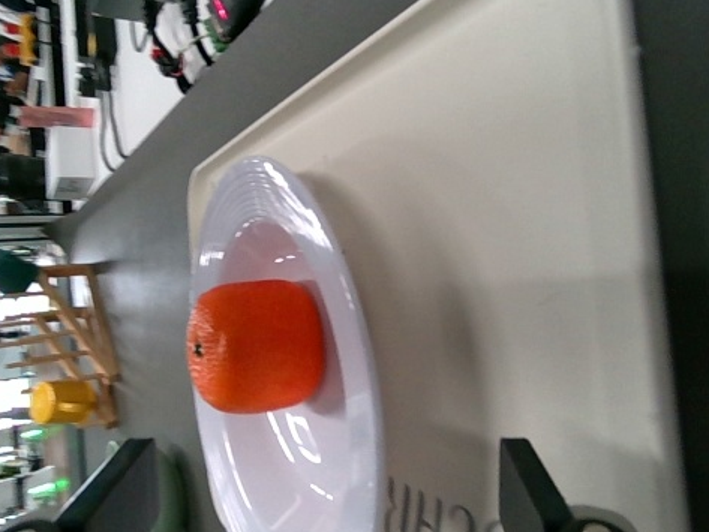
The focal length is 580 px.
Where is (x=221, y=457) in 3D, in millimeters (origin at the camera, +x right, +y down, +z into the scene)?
(-92, 133, 404)

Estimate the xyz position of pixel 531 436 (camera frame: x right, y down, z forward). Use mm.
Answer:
(56, 54, 185)

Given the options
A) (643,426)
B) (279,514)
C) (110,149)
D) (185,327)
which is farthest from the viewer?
(110,149)

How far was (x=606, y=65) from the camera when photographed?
0.155 meters

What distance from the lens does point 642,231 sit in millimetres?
149

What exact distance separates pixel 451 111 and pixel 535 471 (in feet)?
0.419

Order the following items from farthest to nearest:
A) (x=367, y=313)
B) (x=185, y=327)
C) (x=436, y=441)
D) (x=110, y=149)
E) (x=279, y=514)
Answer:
(x=110, y=149), (x=185, y=327), (x=279, y=514), (x=367, y=313), (x=436, y=441)

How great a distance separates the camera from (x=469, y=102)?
200 mm

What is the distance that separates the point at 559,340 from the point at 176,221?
1.452ft

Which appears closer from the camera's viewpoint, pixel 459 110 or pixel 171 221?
pixel 459 110

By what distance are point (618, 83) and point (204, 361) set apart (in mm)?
213

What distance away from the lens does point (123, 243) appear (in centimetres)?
77.8

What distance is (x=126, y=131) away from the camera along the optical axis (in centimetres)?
77.0

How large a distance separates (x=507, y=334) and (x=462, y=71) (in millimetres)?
92

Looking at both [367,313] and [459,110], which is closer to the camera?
[459,110]

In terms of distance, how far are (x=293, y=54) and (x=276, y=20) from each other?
3.2 cm

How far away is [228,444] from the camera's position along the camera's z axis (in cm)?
40.5

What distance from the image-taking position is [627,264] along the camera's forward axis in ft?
0.502

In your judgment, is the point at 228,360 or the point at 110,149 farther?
the point at 110,149

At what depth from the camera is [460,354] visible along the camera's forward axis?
21.2cm

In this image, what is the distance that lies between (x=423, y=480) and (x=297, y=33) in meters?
0.234

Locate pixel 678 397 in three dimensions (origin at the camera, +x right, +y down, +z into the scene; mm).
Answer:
(82, 33, 146)

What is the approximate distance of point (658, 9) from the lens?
144mm
